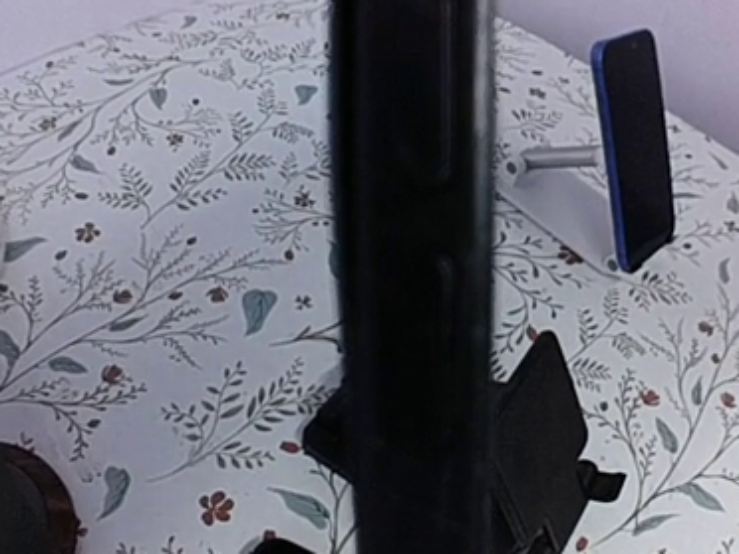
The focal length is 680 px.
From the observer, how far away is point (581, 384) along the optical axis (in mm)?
368

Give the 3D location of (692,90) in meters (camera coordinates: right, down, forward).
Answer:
(0.324, -0.190, 0.613)

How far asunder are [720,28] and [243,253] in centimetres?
49.2

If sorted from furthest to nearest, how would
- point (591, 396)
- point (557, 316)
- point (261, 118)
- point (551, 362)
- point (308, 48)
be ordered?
point (308, 48)
point (261, 118)
point (557, 316)
point (591, 396)
point (551, 362)

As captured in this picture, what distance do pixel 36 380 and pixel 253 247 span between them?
15.3 centimetres

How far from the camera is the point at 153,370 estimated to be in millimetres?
343

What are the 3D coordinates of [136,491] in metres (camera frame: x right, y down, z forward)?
(-0.111, 0.100, 0.296)

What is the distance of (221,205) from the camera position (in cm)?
43.3

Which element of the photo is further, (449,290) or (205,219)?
(205,219)

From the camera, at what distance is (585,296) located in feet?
1.360

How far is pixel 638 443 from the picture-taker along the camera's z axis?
1.126 ft

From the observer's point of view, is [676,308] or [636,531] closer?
[636,531]

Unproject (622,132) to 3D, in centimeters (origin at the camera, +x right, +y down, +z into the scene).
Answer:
(15.0, -8.6, 37.6)

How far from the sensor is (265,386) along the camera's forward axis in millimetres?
345

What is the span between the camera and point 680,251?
1.506 feet

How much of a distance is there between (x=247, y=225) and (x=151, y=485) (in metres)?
0.182

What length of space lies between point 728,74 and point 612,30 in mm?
132

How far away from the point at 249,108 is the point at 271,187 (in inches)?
3.82

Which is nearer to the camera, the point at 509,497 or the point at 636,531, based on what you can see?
the point at 509,497

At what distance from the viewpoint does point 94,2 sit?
54.8 cm

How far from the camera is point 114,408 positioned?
1.065 ft

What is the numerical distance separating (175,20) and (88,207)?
270 millimetres

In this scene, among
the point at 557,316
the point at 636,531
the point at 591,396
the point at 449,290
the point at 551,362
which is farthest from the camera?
the point at 557,316
